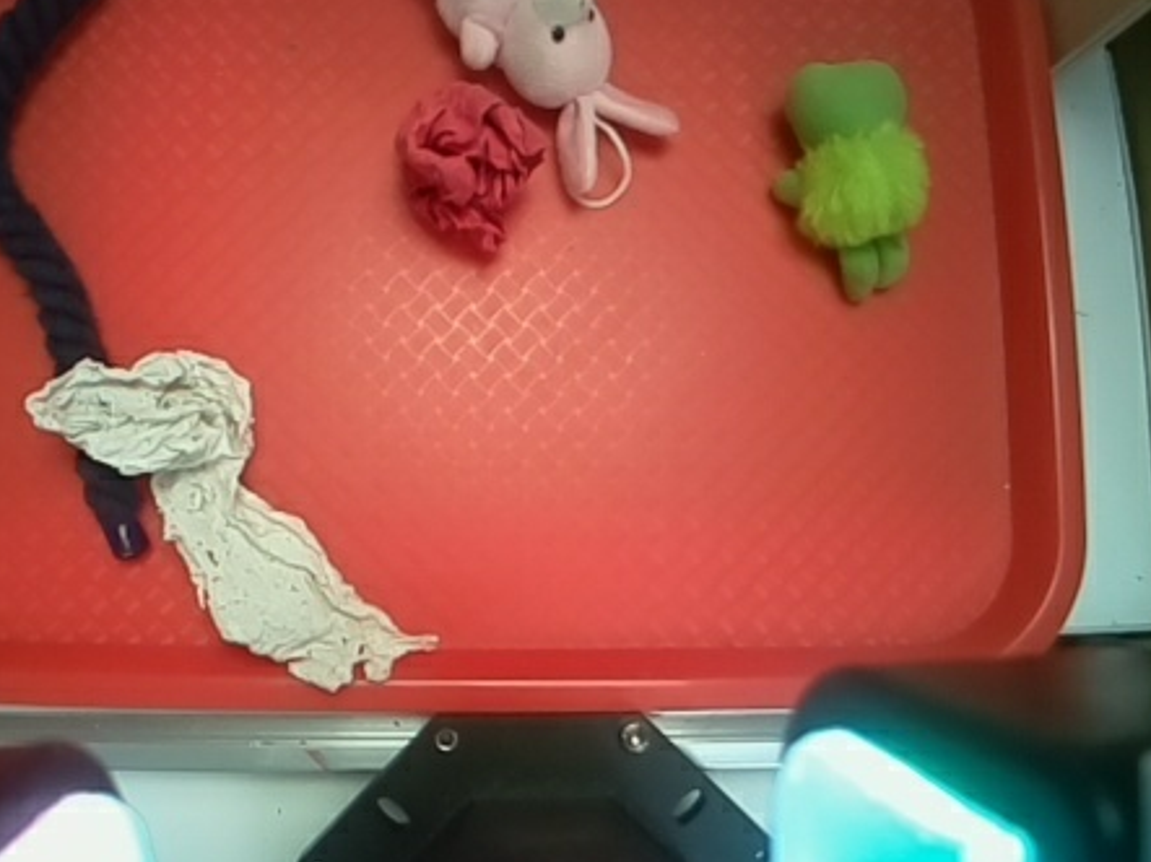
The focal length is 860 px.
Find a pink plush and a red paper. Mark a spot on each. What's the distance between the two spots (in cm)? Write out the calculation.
Pink plush: at (536, 16), depth ≈ 26.6 cm
Red paper: at (471, 170), depth ≈ 25.6 cm
Offset in the image plane ≈ 5.8 cm
Depth offset = 26.6 - 25.6 = 1.0 cm
Straight-line distance = √(offset in the image plane² + depth offset²) = √(5.8² + 1.0²) = 5.9 cm
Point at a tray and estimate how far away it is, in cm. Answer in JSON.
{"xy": [720, 507], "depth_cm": 28.8}
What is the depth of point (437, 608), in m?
0.28
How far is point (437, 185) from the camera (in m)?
0.26
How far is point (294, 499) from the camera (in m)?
0.28
